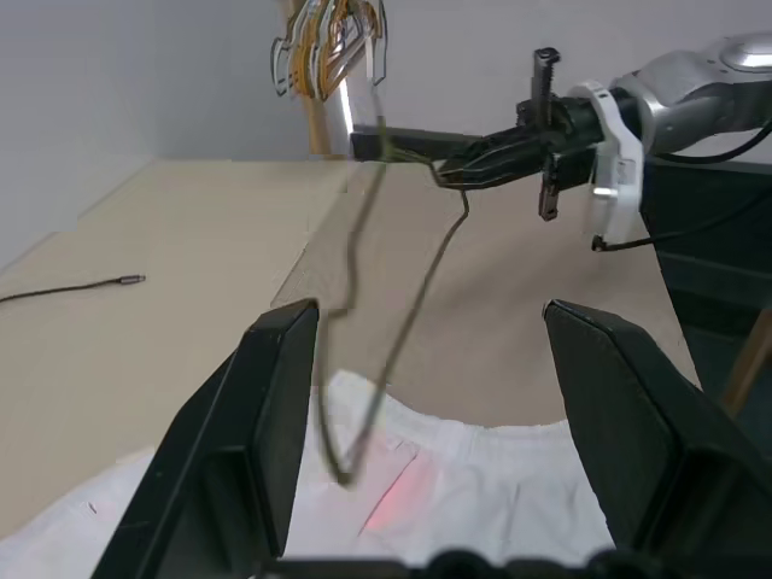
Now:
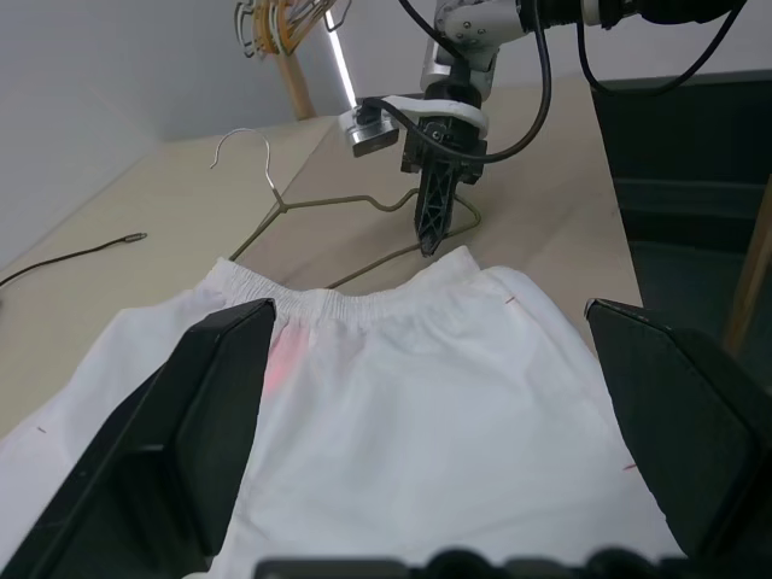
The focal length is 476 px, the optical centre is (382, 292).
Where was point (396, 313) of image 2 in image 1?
[456, 440]
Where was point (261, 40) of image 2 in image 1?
[294, 77]
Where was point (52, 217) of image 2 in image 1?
[34, 236]
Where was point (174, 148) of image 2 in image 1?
[176, 170]
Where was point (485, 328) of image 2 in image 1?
[562, 478]
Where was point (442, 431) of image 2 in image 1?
out of view
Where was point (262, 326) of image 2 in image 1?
on the gripper
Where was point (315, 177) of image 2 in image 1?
[341, 237]
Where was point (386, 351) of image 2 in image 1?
[450, 493]
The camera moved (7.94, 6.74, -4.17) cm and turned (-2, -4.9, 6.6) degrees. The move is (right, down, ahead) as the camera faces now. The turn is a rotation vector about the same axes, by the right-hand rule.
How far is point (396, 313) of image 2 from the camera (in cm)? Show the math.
Same point in image 1: (456, 440)
Lens distortion: small
With the camera's turn undone = (456, 440) rotated by (2, 4.9, -6.6) degrees = (513, 413)
Disparity in x = 513 - 396 = 117 px
Pixels from centre = 513 - 382 = 131 px
Depth = (focal length · move right - pixels from centre · move ahead) / disparity = (476 · 7.94 - 131 · (-4.17)) / 117 = (3779.44 - (-546.27)) / 117 = 4325.71 / 117 = 37.0 cm
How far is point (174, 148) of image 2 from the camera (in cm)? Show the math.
Same point in image 1: (176, 170)
Lens distortion: small
With the camera's turn undone = (176, 170) rotated by (2, 4.9, -6.6) degrees = (208, 178)
Disparity in x = 208 - 174 = 34 px
Pixels from centre = 208 - 382 = -174 px
Depth = (focal length · move right - pixels from centre · move ahead) / disparity = (476 · 7.94 - (-174) · (-4.17)) / 34 = (3779.44 - 725.58) / 34 = 3053.86 / 34 = 89.8 cm
